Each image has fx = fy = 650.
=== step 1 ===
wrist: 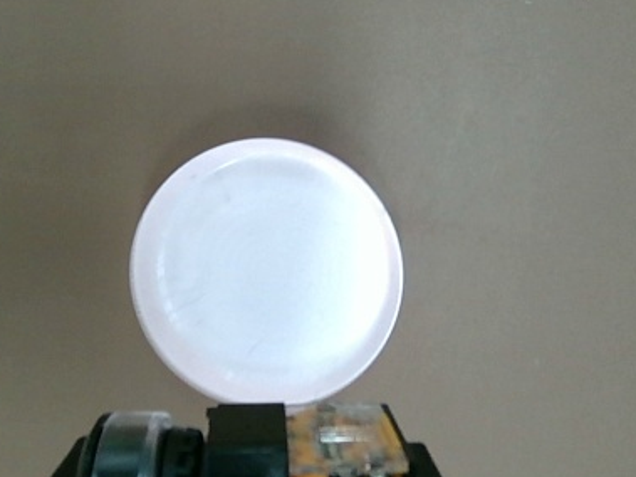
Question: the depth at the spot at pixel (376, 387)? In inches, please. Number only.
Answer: 18.2

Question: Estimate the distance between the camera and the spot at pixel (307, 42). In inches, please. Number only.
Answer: 17.0

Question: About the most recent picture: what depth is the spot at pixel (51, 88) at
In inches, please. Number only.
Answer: 17.6

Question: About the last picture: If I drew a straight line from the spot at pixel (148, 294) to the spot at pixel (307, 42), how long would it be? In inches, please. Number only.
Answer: 8.1

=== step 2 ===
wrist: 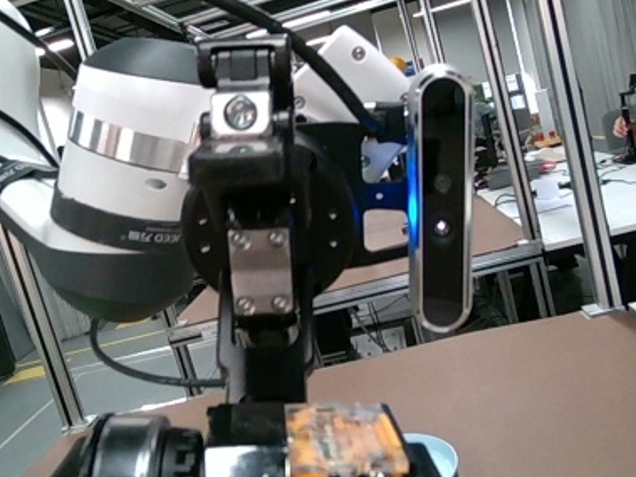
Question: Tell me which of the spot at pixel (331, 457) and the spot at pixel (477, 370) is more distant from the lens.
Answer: spot at pixel (477, 370)

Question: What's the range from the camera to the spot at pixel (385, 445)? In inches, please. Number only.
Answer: 5.4

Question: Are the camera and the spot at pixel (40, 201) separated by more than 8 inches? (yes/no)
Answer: yes

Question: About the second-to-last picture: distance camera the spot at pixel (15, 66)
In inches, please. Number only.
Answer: 17.6

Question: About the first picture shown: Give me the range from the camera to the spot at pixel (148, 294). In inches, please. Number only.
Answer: 17.9

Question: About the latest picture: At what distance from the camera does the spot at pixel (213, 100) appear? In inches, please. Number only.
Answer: 7.6

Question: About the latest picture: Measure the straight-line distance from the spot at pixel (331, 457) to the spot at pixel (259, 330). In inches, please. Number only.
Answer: 3.9

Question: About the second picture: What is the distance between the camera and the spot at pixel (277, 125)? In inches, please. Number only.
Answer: 7.7

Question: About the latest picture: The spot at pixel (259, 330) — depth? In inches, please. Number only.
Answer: 8.9

